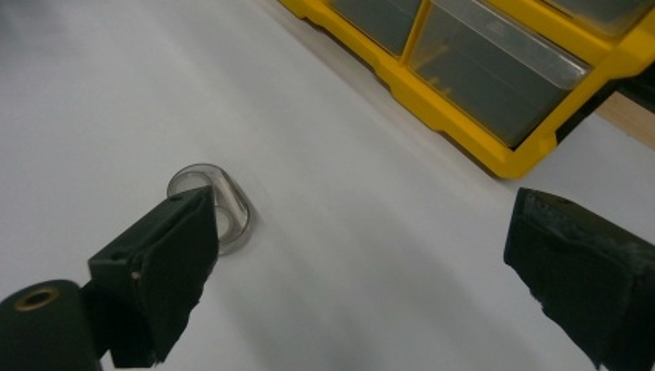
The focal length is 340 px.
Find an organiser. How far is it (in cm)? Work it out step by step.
Position in the image: (495, 67)
Edges: (456, 104), (519, 25)
Size in pixels = sqrt((519 - 456)**2 + (104 - 25)**2) = 101 px
Real size ~ 7.5 cm
Distance from the camera = focal length * real size / size in pixels = 340 * 7.5 / 101 = 25.2 cm
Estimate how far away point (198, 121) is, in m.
0.270
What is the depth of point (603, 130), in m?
0.328
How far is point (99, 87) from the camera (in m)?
0.276
